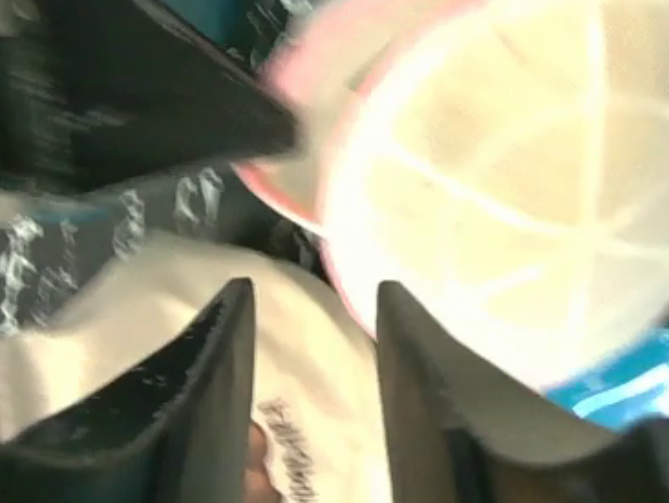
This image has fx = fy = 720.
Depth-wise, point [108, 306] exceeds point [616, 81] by 136 mm.
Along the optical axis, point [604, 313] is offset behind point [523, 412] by 149 mm.
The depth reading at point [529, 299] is 227 mm.
